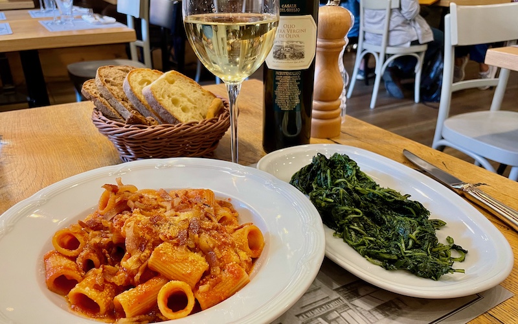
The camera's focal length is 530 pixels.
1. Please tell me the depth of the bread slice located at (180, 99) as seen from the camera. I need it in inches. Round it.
31 inches
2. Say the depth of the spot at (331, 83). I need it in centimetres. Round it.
86 centimetres
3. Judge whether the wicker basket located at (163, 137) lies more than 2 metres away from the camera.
no
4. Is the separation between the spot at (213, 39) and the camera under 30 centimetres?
no
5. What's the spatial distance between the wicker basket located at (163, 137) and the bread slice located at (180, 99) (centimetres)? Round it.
10 centimetres
